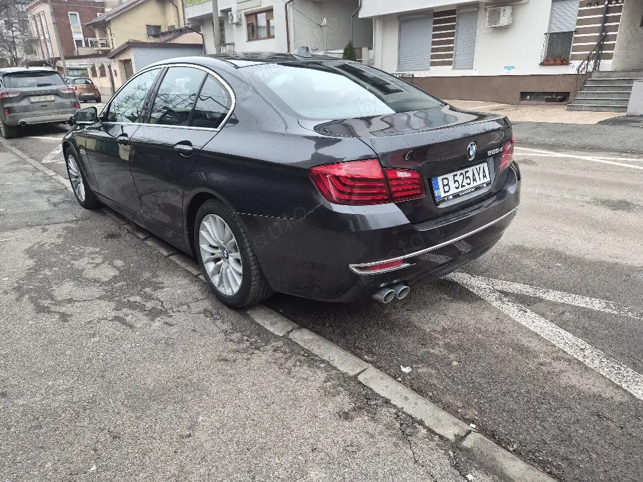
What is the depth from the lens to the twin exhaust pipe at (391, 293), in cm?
207.6
